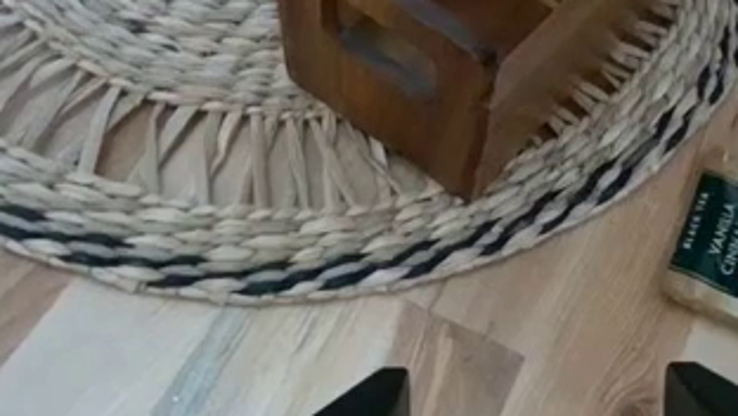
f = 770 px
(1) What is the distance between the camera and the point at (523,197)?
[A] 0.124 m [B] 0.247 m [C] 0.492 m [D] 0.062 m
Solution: B
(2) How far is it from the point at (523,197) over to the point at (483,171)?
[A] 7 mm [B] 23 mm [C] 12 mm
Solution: B
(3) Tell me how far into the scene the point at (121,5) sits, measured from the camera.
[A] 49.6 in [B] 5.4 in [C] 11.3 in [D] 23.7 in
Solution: C
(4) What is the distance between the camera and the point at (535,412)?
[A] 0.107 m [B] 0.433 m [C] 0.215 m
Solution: C
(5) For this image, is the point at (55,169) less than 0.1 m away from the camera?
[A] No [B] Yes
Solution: A
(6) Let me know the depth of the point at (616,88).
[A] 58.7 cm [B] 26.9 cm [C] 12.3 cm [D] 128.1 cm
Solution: B
